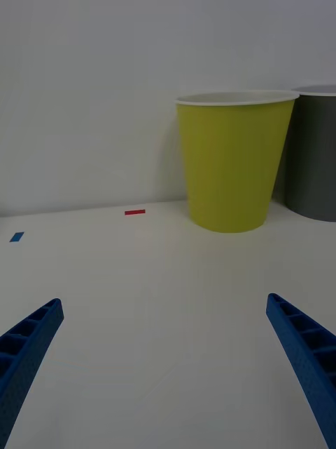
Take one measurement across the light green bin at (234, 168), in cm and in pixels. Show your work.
Actual size ≈ 27.8 cm
Edge pixels: (237, 92), (237, 232)
Size in pixels = 232 - 92 = 140 px
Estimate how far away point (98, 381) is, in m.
0.271
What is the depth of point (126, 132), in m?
0.573
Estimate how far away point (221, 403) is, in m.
0.247
